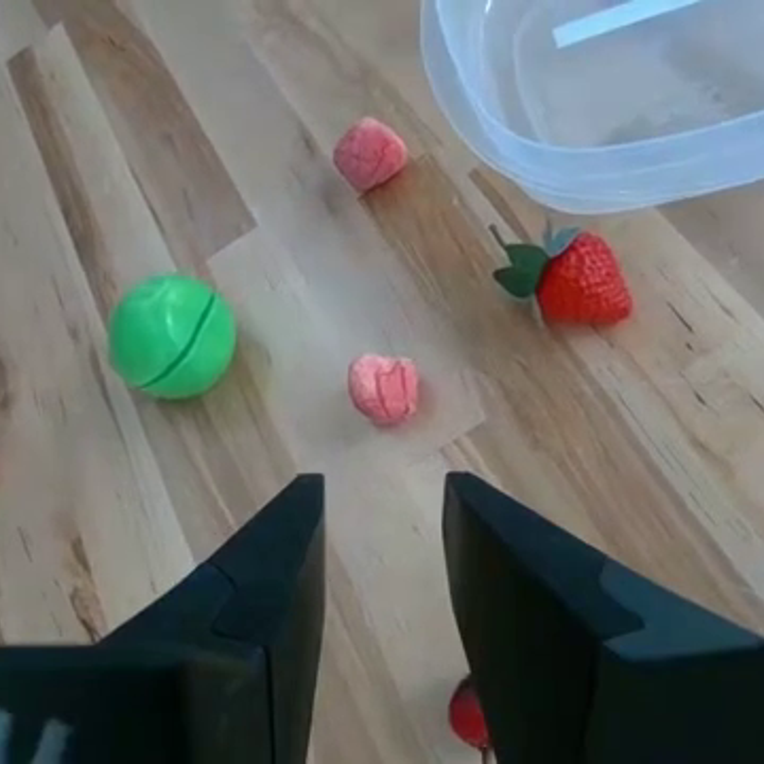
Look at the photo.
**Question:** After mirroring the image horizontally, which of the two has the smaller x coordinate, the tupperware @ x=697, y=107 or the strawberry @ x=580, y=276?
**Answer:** the tupperware

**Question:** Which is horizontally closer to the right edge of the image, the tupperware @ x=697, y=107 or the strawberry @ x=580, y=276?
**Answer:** the tupperware

